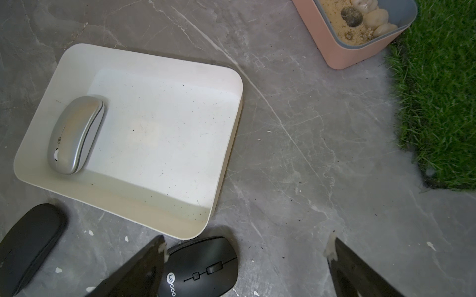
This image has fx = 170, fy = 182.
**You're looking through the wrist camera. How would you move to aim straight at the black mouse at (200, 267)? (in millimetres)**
43 millimeters left and 100 millimeters down should do it.

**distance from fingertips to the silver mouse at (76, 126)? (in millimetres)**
The gap is 287 millimeters.

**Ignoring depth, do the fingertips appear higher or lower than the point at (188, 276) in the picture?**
In the picture, the fingertips appear higher than the point at (188, 276).

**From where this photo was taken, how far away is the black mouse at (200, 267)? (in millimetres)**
About 180 millimeters.

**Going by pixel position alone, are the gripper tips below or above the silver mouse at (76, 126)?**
The gripper tips appear below the silver mouse at (76, 126) in the picture.

